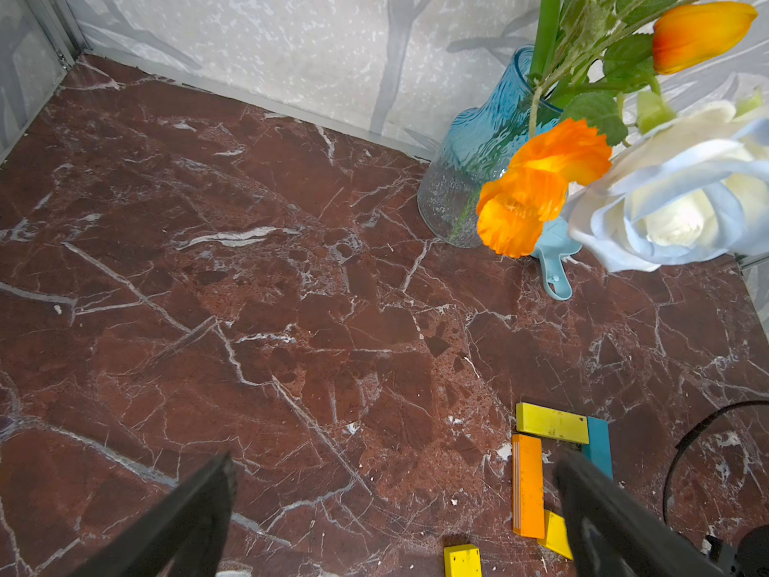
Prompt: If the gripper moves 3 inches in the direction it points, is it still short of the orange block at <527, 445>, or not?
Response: Yes.

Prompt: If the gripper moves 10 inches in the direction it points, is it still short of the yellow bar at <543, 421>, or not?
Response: No.

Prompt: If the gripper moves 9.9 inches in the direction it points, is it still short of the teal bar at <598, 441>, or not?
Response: No.

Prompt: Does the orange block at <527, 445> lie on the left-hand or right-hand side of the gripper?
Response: right

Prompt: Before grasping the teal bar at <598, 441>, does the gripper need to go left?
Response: No.

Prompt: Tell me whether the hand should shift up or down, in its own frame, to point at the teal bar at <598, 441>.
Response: down

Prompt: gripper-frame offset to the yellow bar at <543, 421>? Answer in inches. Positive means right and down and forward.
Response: (6.7, 8.2, 8.0)

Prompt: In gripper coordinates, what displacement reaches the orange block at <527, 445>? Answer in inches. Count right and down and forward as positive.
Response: (5.7, 8.5, 7.1)

